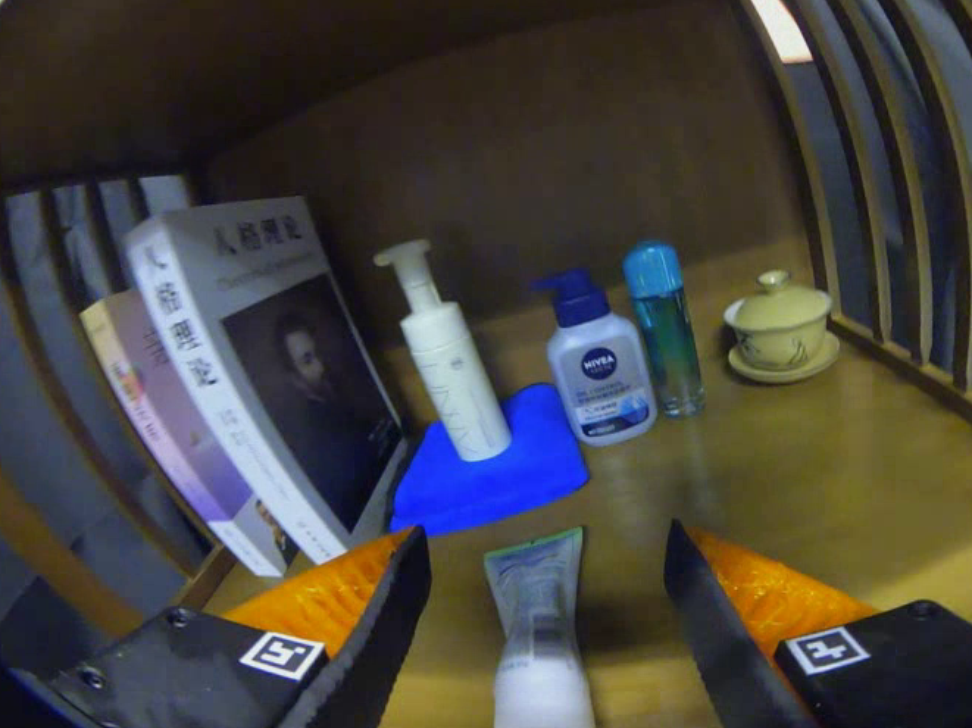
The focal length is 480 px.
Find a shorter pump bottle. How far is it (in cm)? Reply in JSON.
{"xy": [597, 361], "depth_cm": 30.1}
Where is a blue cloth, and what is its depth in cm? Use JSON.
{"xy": [455, 493], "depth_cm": 28.2}
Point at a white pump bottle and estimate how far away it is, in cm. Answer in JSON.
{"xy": [434, 328], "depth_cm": 30.7}
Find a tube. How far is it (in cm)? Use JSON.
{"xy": [525, 600], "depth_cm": 18.8}
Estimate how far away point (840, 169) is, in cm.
29.8
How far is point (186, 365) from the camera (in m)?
0.204
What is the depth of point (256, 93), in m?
0.267
